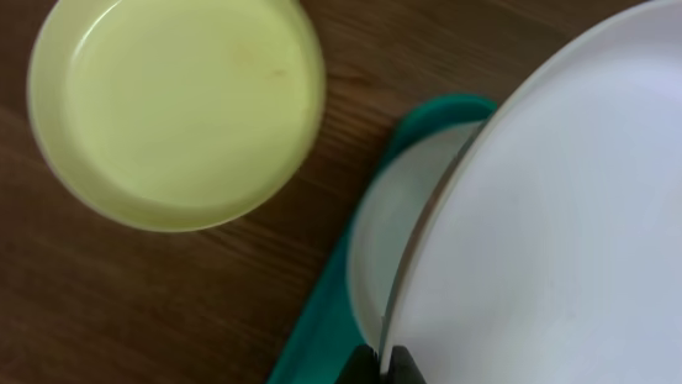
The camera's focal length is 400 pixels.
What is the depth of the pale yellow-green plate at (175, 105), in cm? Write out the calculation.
True span ≈ 18.8 cm
Edge pixels: (28, 116), (321, 116)
Apparent span = 321 − 28 = 293 px
Depth = focal length × true span / apparent span = 400 × 18.8 / 293 = 25.7 cm
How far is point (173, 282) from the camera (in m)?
0.272
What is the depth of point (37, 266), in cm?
27.2
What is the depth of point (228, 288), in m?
0.272
